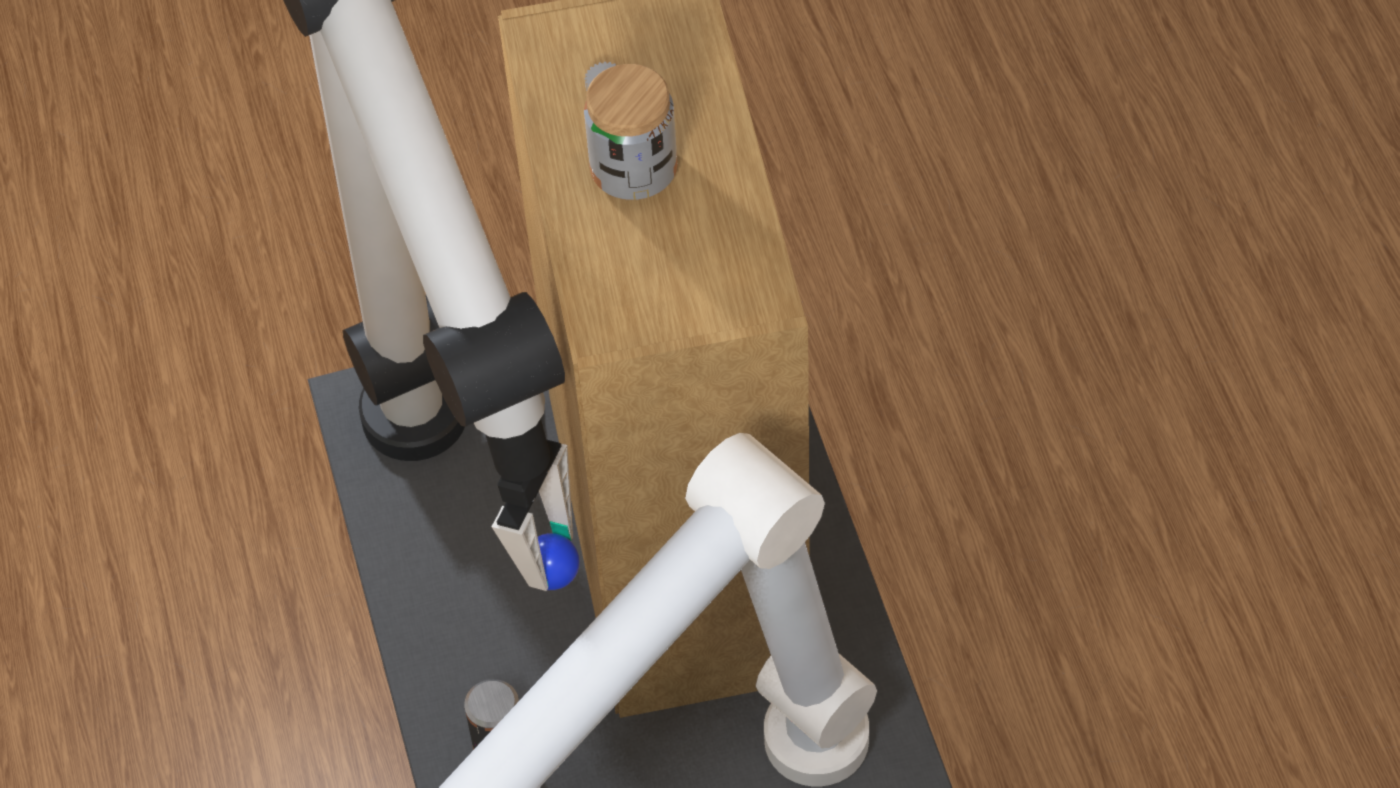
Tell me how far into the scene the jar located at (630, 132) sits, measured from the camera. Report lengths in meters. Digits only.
2.58
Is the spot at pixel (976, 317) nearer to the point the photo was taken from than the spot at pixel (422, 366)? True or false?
False.
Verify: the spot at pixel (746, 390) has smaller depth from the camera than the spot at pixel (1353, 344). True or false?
True.
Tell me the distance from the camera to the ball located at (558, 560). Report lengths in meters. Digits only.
2.85
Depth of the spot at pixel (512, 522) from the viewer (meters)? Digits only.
2.75
